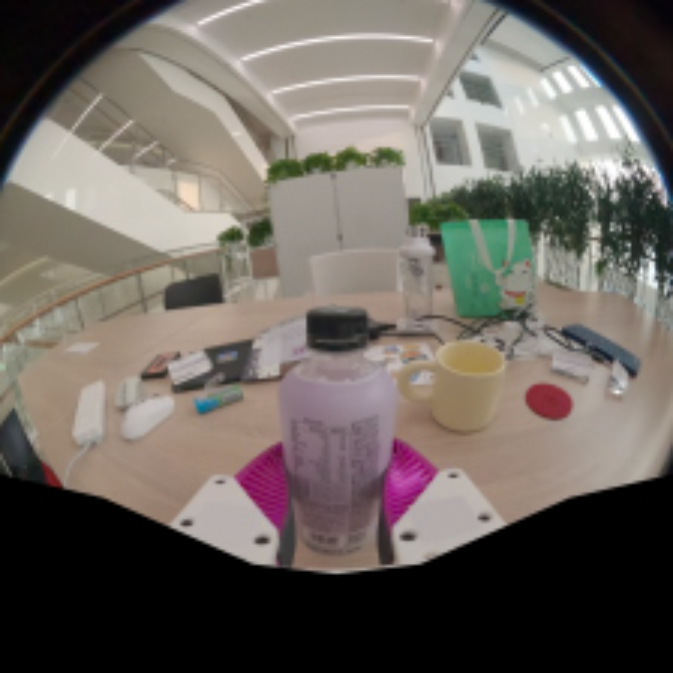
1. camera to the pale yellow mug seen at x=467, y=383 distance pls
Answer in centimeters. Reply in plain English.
Maybe 26.0 cm.
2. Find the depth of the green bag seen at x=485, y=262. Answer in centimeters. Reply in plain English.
I'd say 57.7 cm.
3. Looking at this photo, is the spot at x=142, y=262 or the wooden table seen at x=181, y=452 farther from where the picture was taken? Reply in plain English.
The spot at x=142, y=262 is the farther one.
